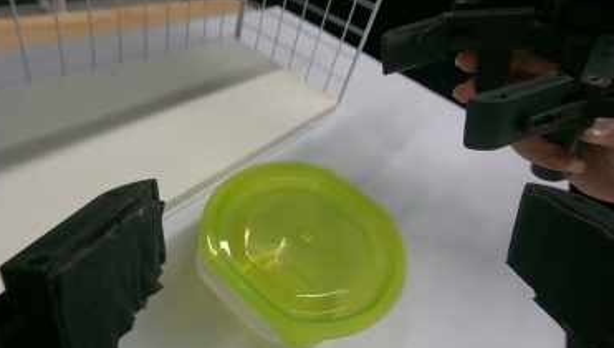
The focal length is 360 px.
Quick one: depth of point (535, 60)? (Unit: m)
0.212 m

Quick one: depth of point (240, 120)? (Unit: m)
0.316 m

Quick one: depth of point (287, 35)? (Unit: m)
0.514 m

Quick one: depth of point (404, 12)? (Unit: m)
0.674 m

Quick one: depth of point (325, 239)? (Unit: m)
0.189 m

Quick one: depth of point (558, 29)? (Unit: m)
0.188 m

